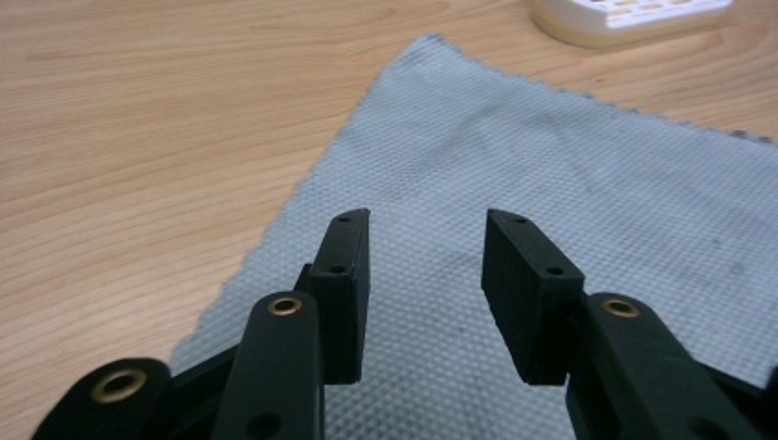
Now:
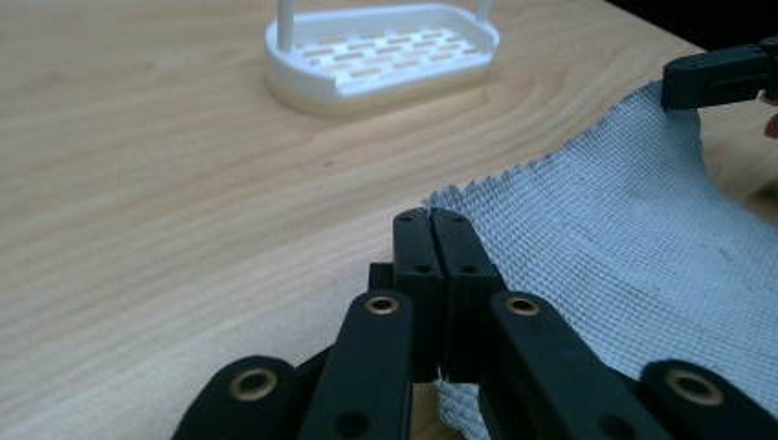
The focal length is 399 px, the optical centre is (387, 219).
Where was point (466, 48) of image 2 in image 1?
out of view
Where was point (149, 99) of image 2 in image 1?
[456, 27]
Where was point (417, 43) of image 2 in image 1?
out of view
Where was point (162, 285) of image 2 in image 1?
[516, 140]
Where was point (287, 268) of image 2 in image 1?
[593, 142]
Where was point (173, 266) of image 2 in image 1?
[518, 131]
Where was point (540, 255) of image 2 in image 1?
out of view
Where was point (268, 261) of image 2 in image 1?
[578, 136]
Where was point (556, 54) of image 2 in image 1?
out of view
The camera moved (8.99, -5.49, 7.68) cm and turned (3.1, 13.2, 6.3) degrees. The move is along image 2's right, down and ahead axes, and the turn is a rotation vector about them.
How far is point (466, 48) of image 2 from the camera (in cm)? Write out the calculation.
Same point in image 1: out of view, so can't triangulate
Depth: about 28.2 cm
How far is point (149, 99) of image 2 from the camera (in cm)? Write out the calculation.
Same point in image 1: (456, 27)
Lens distortion: small
Corrected for the turn = (456, 27) rotated by (-3.1, -13.2, -6.3) degrees = (343, 53)
Parallax in x = 343 - 149 = 194 px
Pixels from centre = 343 - 387 = -44 px
Depth = (focal length * move right - pixels from centre * move ahead) / parallax = (399 * 8.99 - (-44) * 7.68) / 194 = (3587.01 - (-337.92)) / 194 = 3924.93 / 194 = 20.2 cm
